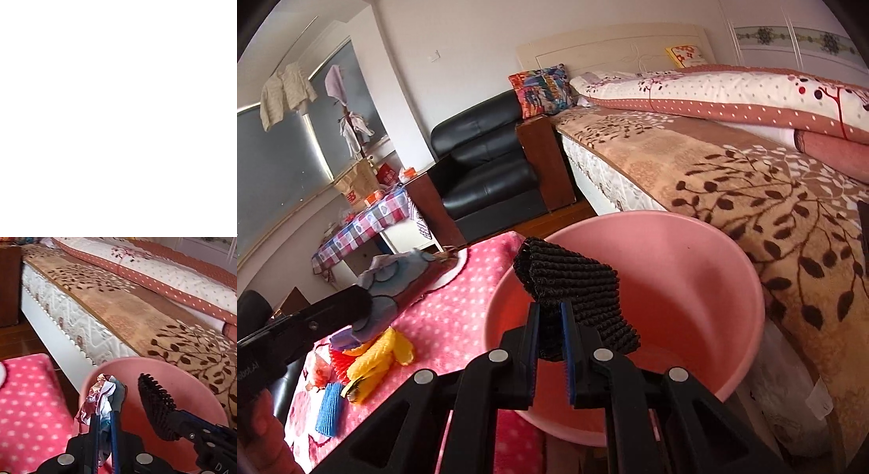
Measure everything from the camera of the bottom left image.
Of the pink dotted blanket at (22, 416) and the crumpled foil wrapper at (101, 393), which lies nearer to the camera?
the crumpled foil wrapper
How much greater is the camera distance to the spot at pixel (199, 352) than to the spot at pixel (90, 407)?
33.5 cm
I want to know how far the crumpled foil wrapper at (101, 393) is from the spot at pixel (199, 352).
39.4 cm
what depth is the spot at pixel (37, 347) at
116.6 cm
Which of the two, the spot at pixel (178, 319) or the spot at pixel (59, 314), is further from the camera?
the spot at pixel (59, 314)
Tell which is farther away: the spot at pixel (151, 473) or the spot at pixel (181, 293).
the spot at pixel (181, 293)
Length of the straight line joining the spot at pixel (151, 473) and the spot at pixel (37, 347)?
120.5 cm
How far is the spot at pixel (59, 314) away from the pink dotted blanket at (22, 416)?
63.7 cm
